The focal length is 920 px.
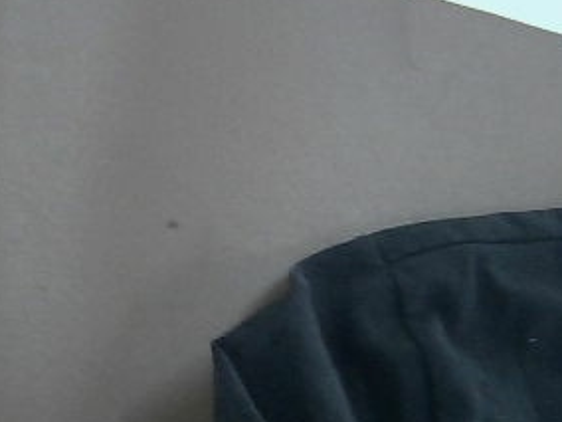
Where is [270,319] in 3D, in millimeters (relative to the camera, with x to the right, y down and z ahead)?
(-3, 32, 266)

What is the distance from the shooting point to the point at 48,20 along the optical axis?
0.293 m

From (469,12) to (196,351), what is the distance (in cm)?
18.2

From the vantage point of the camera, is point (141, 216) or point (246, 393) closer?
point (246, 393)

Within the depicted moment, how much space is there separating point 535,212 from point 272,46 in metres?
0.108

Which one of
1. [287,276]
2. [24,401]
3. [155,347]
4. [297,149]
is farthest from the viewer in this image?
[297,149]

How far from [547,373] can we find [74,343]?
0.497 feet

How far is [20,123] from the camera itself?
0.899 feet

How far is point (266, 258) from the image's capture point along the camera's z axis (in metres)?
0.284

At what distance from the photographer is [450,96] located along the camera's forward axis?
34.2 centimetres

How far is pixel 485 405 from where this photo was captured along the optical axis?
0.277 meters

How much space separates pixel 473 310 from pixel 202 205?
92 mm

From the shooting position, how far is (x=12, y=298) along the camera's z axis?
0.815 ft

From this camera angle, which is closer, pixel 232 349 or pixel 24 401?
pixel 24 401

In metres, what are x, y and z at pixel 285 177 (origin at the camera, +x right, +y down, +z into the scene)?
(0.002, -0.011, 0.300)

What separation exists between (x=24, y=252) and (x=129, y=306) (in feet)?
0.108

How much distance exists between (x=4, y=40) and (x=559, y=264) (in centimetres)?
19.6

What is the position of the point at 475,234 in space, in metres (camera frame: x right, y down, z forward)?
(0.065, 0.008, 0.310)

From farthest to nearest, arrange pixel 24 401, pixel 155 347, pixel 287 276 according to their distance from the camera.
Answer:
pixel 287 276
pixel 155 347
pixel 24 401

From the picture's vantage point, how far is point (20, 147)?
0.887 ft

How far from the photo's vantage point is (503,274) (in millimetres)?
305

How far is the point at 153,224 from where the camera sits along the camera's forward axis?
274 mm
